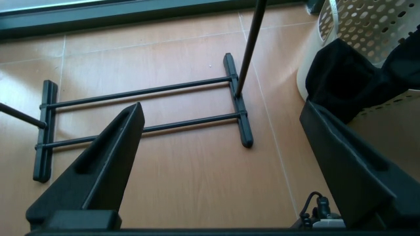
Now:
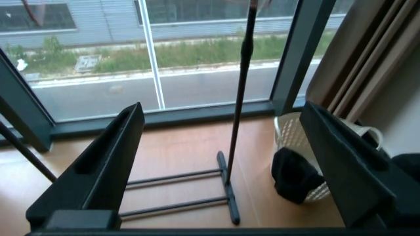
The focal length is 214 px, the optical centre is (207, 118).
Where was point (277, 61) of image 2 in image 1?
out of view
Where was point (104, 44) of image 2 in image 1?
out of view
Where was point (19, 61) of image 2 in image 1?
out of view
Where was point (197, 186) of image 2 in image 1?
[196, 102]
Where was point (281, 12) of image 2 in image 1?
out of view
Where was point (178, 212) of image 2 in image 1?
[174, 131]
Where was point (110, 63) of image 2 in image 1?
out of view
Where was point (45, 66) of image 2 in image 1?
out of view
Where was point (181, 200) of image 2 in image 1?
[177, 117]
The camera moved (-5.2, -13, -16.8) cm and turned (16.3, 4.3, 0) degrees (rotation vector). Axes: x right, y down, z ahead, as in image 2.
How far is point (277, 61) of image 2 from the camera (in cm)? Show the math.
In image 1: out of view, so can't triangulate
Depth: about 130.1 cm
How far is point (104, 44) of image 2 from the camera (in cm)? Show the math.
In image 1: out of view, so can't triangulate
Depth: about 106.1 cm
